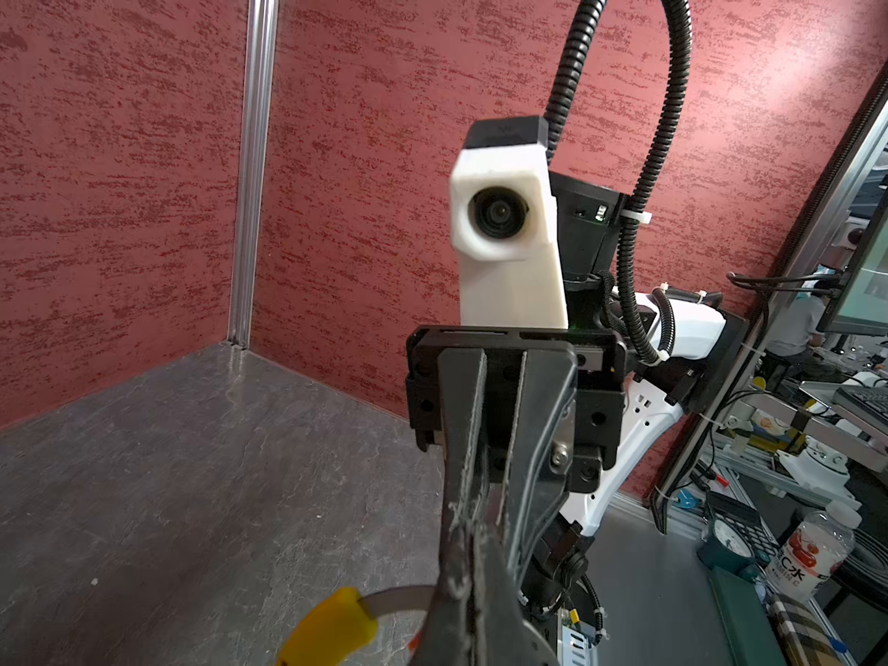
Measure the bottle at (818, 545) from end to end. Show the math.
Real size ~ 17.4 cm
Endpoints: (783, 593), (848, 506)
Size in the image = sqrt((848 - 783)**2 + (593 - 506)**2) = 109 px
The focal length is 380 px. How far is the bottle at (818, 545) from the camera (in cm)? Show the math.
Distance from the camera = focal length * real size / size in the image = 380 * 17.4 / 109 = 60.7 cm
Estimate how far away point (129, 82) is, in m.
0.538
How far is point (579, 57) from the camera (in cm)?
15.2
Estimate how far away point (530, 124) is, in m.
0.135
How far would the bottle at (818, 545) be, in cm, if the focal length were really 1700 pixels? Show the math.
Distance from the camera = focal length * real size / size in the image = 1700 * 17.4 / 109 = 271.4 cm
